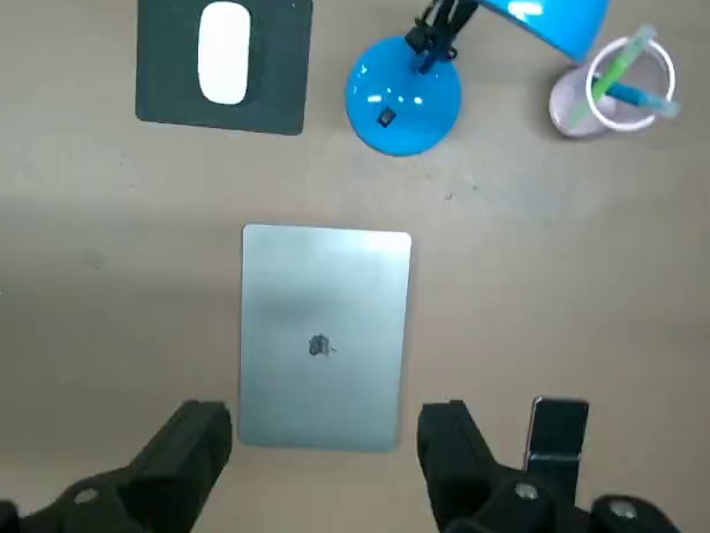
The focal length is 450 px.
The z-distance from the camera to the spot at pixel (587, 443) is 60.5 centimeters.
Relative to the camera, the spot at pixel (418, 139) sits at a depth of 54.0 centimeters.
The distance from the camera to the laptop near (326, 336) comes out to 58.5 centimeters.
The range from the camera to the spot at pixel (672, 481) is 61.2 centimeters.
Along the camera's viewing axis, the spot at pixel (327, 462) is 61.1 centimeters out.
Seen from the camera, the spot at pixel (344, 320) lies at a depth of 58.2 centimeters.
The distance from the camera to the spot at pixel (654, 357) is 58.5 centimeters.
